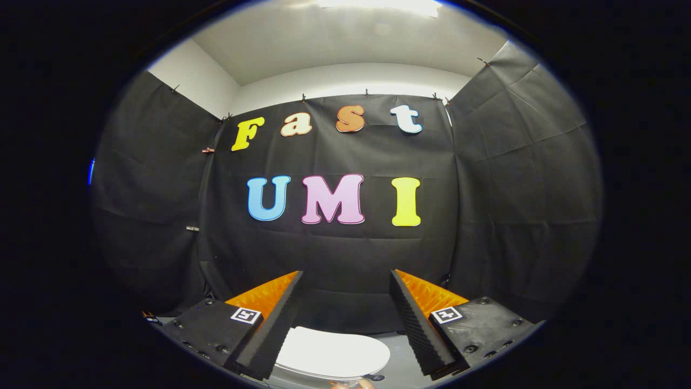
[request] Does the spot at pixel [258, 82] or the spot at pixel [345, 324] sit farther from the camera?
[reply] spot at pixel [258, 82]
[request] quick check: the spot at pixel [315, 70] or the spot at pixel [390, 178] closer to cam?
[reply] spot at pixel [390, 178]
[request] Estimate the distance between the camera and the black cloth booth wall at [334, 248]. Answer in cm. Number only.
[reply] 95.0
[request] How far into the scene is the spot at pixel [367, 323], counting from the camera? Answer in cm. Number only.
[reply] 85.4
